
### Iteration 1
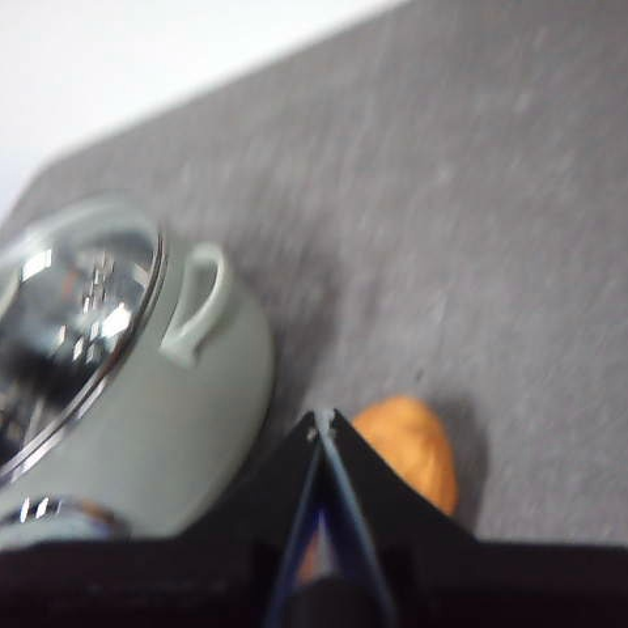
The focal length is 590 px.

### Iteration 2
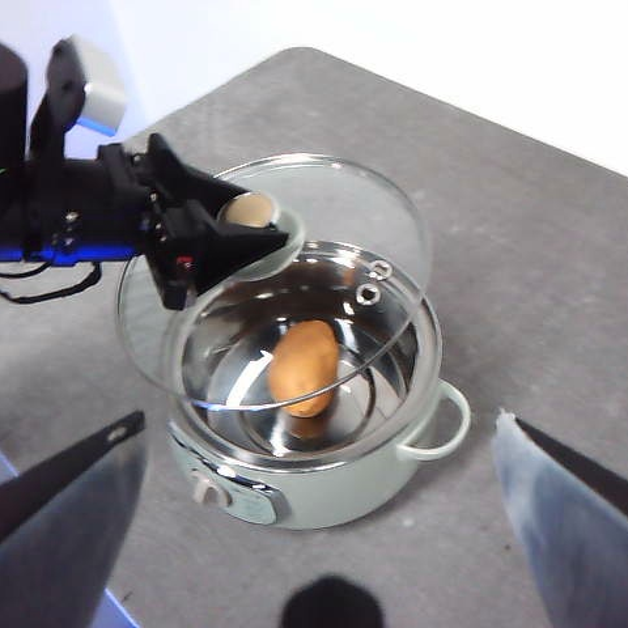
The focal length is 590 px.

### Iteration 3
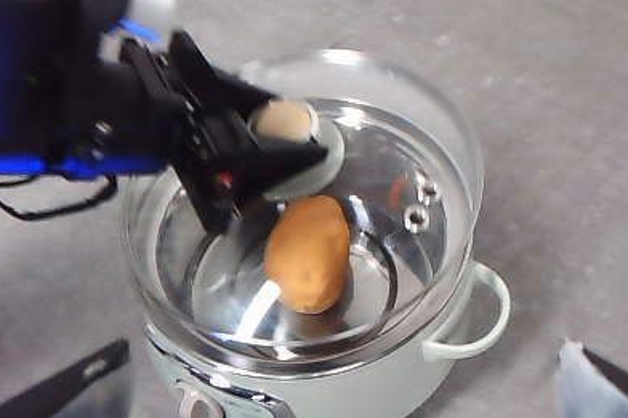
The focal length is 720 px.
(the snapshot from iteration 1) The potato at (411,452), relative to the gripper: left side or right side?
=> right
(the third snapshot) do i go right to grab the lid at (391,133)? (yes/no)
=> yes
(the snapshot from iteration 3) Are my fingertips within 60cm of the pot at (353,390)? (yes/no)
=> yes
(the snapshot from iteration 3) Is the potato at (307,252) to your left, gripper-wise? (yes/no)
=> yes
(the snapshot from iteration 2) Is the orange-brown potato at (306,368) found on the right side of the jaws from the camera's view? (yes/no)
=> no
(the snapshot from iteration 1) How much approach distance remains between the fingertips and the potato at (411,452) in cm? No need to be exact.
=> 13cm
